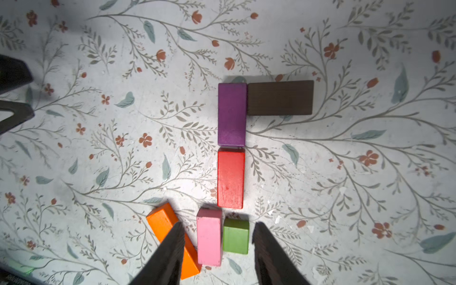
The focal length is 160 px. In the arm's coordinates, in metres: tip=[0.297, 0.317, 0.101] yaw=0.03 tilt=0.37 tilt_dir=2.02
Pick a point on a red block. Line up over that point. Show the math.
Red block: at (231, 157)
Going straight down, the gripper lands at: (234, 180)
Offset right in the image ≈ -0.002 m
Offset up in the image ≈ 0.023 m
Image right, in the arm's axes = (cos(yaw), sin(yaw)) = (cos(0.03), sin(0.03)) = (1.000, 0.030)
Image up, in the arm's axes = (-sin(yaw), cos(yaw)) = (-0.030, 1.000)
Move = offset right × image right + offset up × image up = -0.002 × (1.000, 0.030) + 0.023 × (-0.030, 1.000) = (-0.003, 0.023) m
Target = tip + move = (0.297, 0.317) + (-0.003, 0.023) = (0.294, 0.340) m
Length of the move = √((-0.003)² + 0.023²) = 0.023 m
Lined up to begin with (within 0.02 m)? 0.023 ≥ 0.02, so no
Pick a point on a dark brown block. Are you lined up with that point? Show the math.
Dark brown block: at (273, 98)
Going straight down, the gripper lands at: (234, 180)
Offset right in the image ≈ 0.036 m
Offset up in the image ≈ 0.079 m
Image right, in the arm's axes = (cos(yaw), sin(yaw)) = (cos(0.03), sin(0.03)) = (1.000, 0.030)
Image up, in the arm's axes = (-sin(yaw), cos(yaw)) = (-0.030, 1.000)
Move = offset right × image right + offset up × image up = 0.036 × (1.000, 0.030) + 0.079 × (-0.030, 1.000) = (0.034, 0.080) m
Target = tip + move = (0.297, 0.317) + (0.034, 0.080) = (0.331, 0.397) m
Length of the move = √(0.034² + 0.080²) = 0.087 m
Lined up (within 0.02 m)? 0.087 ≥ 0.02, so no
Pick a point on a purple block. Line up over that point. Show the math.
Purple block: at (231, 91)
Going straight down, the gripper lands at: (234, 180)
Offset right in the image ≈ -0.002 m
Offset up in the image ≈ 0.086 m
Image right, in the arm's axes = (cos(yaw), sin(yaw)) = (cos(0.03), sin(0.03)) = (1.000, 0.030)
Image up, in the arm's axes = (-sin(yaw), cos(yaw)) = (-0.030, 1.000)
Move = offset right × image right + offset up × image up = -0.002 × (1.000, 0.030) + 0.086 × (-0.030, 1.000) = (-0.005, 0.086) m
Target = tip + move = (0.297, 0.317) + (-0.005, 0.086) = (0.292, 0.403) m
Length of the move = √((-0.005)² + 0.086²) = 0.086 m
Lined up to begin with (within 0.02 m)? 0.086 ≥ 0.02, so no
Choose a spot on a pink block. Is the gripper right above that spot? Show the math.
Pink block: at (208, 217)
Going straight down, the gripper lands at: (234, 180)
Offset right in the image ≈ -0.029 m
Offset up in the image ≈ -0.043 m
Image right, in the arm's axes = (cos(yaw), sin(yaw)) = (cos(0.03), sin(0.03)) = (1.000, 0.030)
Image up, in the arm's axes = (-sin(yaw), cos(yaw)) = (-0.030, 1.000)
Move = offset right × image right + offset up × image up = -0.029 × (1.000, 0.030) + (-0.043) × (-0.030, 1.000) = (-0.028, -0.044) m
Target = tip + move = (0.297, 0.317) + (-0.028, -0.044) = (0.269, 0.273) m
Length of the move = √((-0.028)² + (-0.044)²) = 0.052 m
Lined up (within 0.02 m)? 0.052 ≥ 0.02, so no
